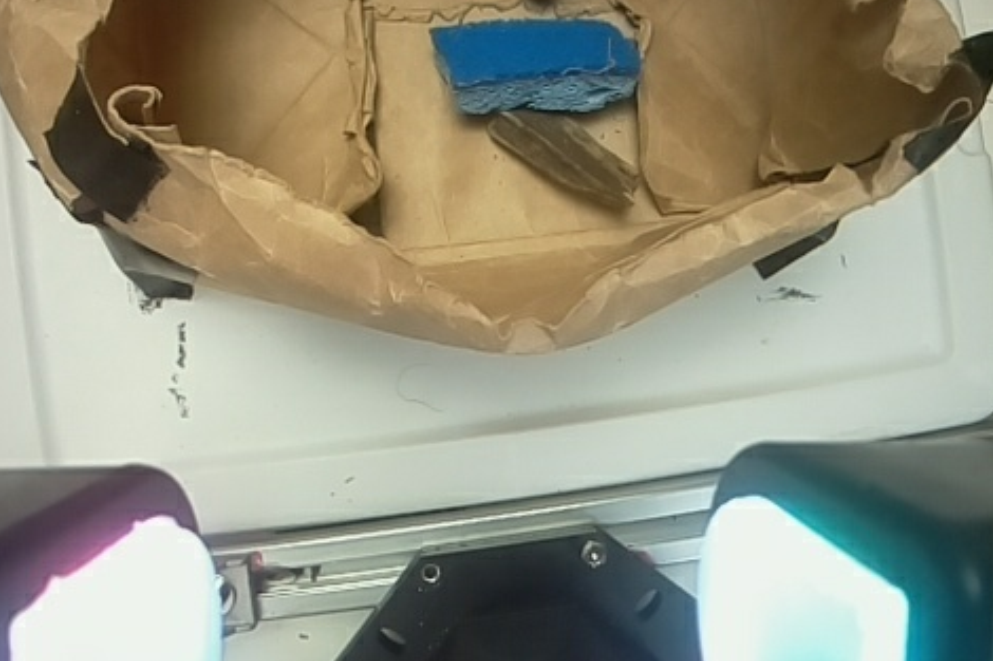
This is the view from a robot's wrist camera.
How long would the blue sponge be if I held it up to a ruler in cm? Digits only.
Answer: 7.0
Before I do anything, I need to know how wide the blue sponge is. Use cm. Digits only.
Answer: 3.2
